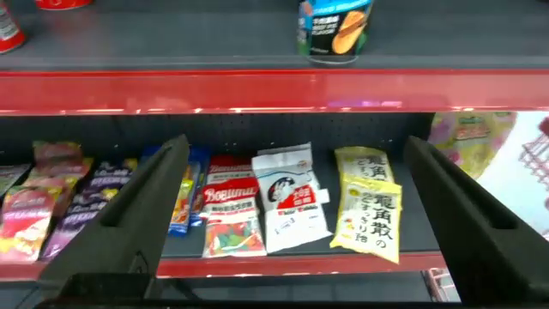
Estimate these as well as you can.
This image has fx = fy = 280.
please estimate depth for the spot at pixel column 443, row 26
[A] 32.9 cm
[B] 71.3 cm
[C] 154.2 cm
[D] 333.6 cm

[A] 32.9 cm

Estimate how far from the lens the spot at pixel column 316, row 129 is.
[A] 148.0 cm
[B] 72.2 cm
[C] 303.2 cm

[B] 72.2 cm

From the camera, how far is the spot at pixel column 463, row 129?
[A] 32.3 cm
[B] 64.0 cm

[B] 64.0 cm

camera-to-spot at pixel column 362, row 241 minus camera-to-spot at pixel column 454, row 47?
[A] 62.3 cm
[B] 28.4 cm

[B] 28.4 cm

In terms of distance to the camera, which is greater: the spot at pixel column 181, row 37 or the spot at pixel column 349, row 160?
[A] the spot at pixel column 349, row 160
[B] the spot at pixel column 181, row 37

[A] the spot at pixel column 349, row 160

I'd like to know the distance between the spot at pixel column 349, row 160 and the spot at pixel column 443, row 26.
[A] 62.6 cm
[B] 20.3 cm
[C] 29.6 cm
[D] 43.1 cm

[D] 43.1 cm

